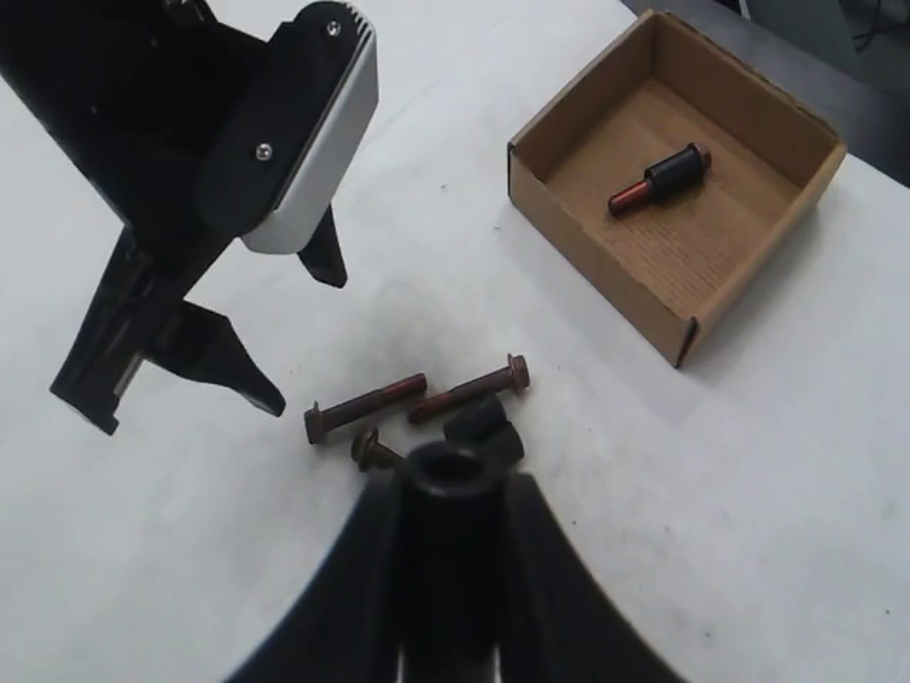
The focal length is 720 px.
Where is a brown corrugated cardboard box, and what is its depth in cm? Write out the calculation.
Pixel: (597, 272)
Endpoints: (578, 271), (768, 81)
Apparent size = sqrt((768 - 578)^2 + (271 - 81)^2) = 269 px
Actual size ≈ 13.9 cm
Depth = focal length * actual size / apparent size = 720 * 13.9 / 269 = 37.2 cm
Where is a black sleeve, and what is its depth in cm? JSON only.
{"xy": [477, 420], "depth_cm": 34.1}
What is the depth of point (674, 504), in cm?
33.1
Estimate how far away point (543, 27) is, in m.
0.48
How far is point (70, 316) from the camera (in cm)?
40.6
